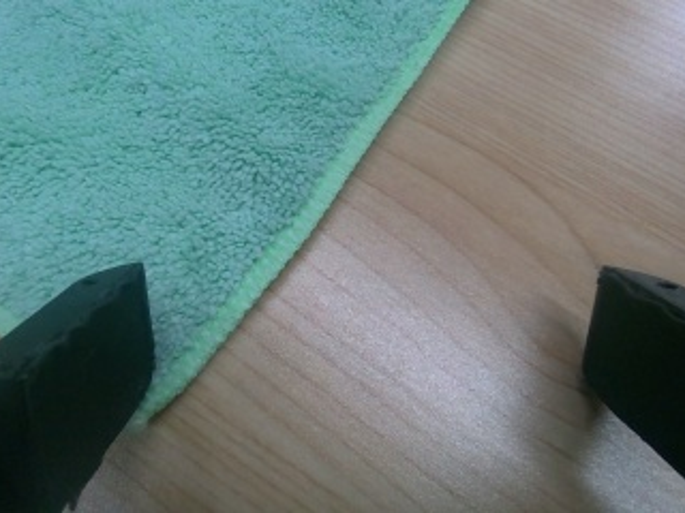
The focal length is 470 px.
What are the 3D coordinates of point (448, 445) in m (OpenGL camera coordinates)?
(0.021, -0.038, -0.093)

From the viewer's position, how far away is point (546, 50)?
0.137 metres

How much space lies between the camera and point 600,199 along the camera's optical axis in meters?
0.117

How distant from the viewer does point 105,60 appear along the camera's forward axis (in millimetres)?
116

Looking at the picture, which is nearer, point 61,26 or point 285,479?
point 285,479

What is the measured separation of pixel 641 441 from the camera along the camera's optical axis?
0.095 meters

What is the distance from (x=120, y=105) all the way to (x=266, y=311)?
0.060 metres

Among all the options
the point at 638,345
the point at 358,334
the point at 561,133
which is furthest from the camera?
the point at 561,133

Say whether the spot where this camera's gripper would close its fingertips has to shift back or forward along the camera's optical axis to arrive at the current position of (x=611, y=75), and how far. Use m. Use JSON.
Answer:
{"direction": "forward", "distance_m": 0.020}

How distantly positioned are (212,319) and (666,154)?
4.77 inches

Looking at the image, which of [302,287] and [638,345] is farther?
[302,287]

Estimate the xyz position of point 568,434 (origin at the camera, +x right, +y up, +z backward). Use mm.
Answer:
(45, -36, -95)

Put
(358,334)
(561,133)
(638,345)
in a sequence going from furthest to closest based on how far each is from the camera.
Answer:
(561,133) → (358,334) → (638,345)

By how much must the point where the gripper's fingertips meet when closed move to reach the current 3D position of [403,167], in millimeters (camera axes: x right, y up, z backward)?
(10, 29, -6)

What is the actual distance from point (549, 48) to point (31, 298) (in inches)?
5.82

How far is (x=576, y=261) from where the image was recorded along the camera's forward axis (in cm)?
11.0

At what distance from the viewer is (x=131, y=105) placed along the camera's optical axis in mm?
109

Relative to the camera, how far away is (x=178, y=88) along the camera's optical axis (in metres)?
0.112

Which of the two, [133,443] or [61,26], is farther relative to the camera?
[61,26]

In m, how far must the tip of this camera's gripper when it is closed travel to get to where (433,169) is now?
0.034

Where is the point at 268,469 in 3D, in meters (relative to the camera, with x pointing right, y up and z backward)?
(-0.015, -0.042, -0.091)

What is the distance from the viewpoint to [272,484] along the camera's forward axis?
9.0cm

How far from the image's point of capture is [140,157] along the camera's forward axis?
103 millimetres

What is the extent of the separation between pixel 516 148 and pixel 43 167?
114 millimetres

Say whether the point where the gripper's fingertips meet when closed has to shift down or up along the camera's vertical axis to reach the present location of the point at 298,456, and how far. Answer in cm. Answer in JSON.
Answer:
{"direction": "down", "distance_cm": 3.3}
